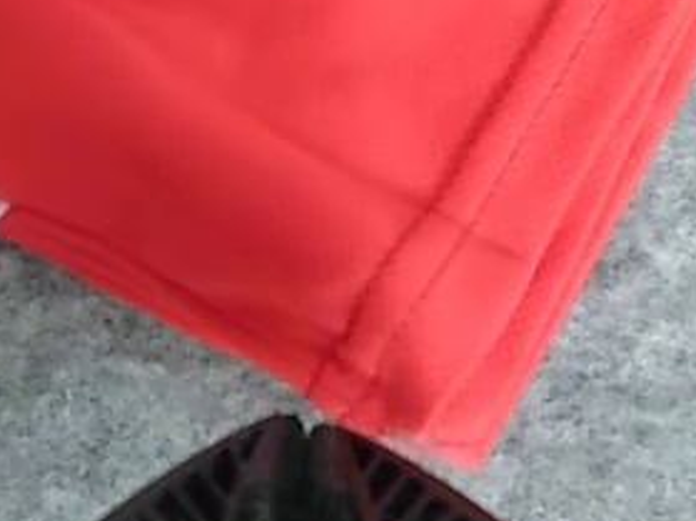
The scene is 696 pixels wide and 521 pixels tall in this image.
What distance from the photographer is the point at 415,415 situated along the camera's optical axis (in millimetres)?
168

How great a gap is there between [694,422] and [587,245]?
0.034m

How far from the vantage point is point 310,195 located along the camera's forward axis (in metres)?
0.172

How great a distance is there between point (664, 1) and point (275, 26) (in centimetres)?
6.1

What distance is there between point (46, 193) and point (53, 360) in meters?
0.028

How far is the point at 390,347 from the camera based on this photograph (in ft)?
0.554

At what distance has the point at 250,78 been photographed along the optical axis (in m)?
0.176

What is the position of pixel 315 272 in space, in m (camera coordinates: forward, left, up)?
(0.171, 0.005, -0.002)

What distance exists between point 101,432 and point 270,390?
2.8 cm

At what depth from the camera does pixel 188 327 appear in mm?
178

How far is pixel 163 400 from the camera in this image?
18.3cm

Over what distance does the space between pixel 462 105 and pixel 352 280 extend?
3.2cm

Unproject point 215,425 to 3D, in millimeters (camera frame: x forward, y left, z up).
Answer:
(183, 21, -26)

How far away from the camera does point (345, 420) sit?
6.80 inches

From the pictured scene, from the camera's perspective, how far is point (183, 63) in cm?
17.6

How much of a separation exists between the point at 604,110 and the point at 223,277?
0.064 meters

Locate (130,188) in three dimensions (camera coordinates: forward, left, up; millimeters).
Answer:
(174, 33, 11)

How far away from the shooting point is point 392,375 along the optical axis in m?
0.169
